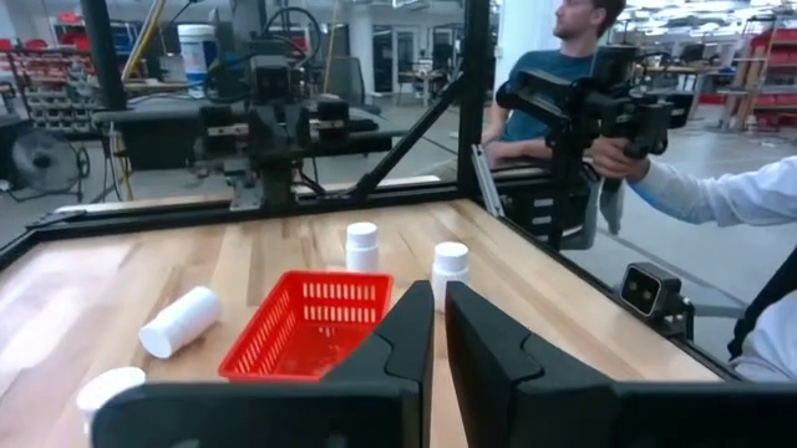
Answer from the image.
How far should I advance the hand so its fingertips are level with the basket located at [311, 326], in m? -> Roughly 0.257 m.
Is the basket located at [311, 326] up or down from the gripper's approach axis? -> Down.
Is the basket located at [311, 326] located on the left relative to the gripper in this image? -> Yes.
